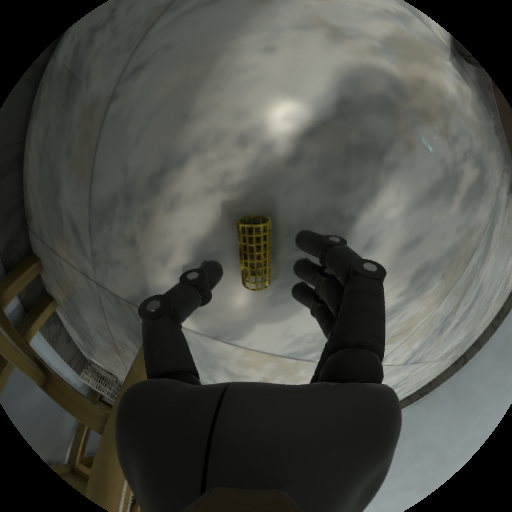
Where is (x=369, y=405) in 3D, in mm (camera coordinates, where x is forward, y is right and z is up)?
(21, 22, -30)

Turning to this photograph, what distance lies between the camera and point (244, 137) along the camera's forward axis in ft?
0.395

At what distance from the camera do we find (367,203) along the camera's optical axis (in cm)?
14.1

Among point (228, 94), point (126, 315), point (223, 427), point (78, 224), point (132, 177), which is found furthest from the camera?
point (126, 315)

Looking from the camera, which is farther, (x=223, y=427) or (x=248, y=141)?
(x=248, y=141)

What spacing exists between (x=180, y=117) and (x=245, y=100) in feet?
0.185

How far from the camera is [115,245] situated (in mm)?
171

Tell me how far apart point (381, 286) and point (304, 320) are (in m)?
0.171

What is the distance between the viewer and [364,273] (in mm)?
67

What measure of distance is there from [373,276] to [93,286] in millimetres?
361

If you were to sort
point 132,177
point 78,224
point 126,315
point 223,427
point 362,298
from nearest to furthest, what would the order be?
point 223,427 → point 362,298 → point 132,177 → point 78,224 → point 126,315

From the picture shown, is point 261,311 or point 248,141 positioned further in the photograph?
point 261,311

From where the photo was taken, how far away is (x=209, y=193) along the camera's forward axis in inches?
5.66

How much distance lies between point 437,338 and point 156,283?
71.0cm

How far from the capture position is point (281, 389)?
3.1 centimetres

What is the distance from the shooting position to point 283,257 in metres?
0.172

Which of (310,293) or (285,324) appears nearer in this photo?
(310,293)

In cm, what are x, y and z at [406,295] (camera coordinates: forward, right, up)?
(19.7, 22.8, -6.0)

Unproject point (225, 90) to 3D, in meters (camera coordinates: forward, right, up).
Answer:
(0.099, -0.025, 0.135)

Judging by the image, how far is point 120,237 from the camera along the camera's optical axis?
0.166 meters

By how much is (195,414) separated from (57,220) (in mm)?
345

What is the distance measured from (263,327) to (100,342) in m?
0.482

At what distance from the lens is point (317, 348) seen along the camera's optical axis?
25.2 centimetres
